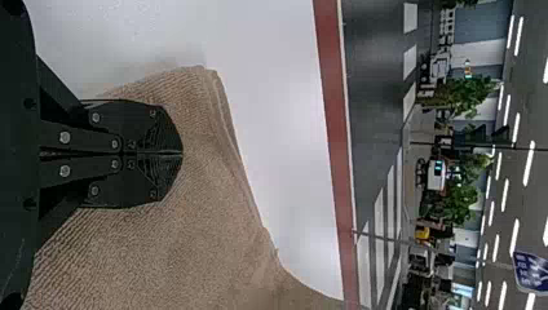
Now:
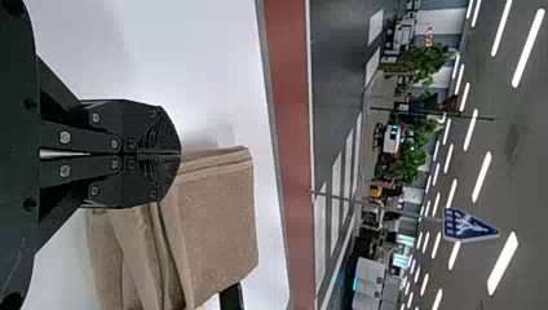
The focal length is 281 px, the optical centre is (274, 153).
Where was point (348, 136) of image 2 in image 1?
[388, 173]
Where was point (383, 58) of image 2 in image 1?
[419, 92]
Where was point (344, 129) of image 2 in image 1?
[384, 165]
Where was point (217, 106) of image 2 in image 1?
[279, 115]
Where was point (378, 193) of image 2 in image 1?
[425, 234]
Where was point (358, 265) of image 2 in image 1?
out of view
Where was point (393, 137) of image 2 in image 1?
[438, 173]
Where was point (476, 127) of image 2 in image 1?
[534, 159]
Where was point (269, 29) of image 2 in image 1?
hidden
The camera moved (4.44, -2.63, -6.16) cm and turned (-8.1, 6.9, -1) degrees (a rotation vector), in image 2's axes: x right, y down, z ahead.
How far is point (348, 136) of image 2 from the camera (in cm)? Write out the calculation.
Same point in image 1: (388, 173)
Lens distortion: small
With the camera's turn undone = (388, 173) rotated by (8.1, -6.9, 1) degrees = (350, 135)
Parallax in x = 350 - 348 = 2 px, too small to triangulate
Depth by eye ≈ 546.3 cm
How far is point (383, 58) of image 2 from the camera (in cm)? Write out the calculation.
Same point in image 1: (419, 92)
Lens distortion: small
With the camera's turn undone = (419, 92) rotated by (8.1, -6.9, 1) degrees = (385, 56)
Parallax in x = 385 - 383 = 2 px, too small to triangulate
Depth by eye ≈ 815.7 cm
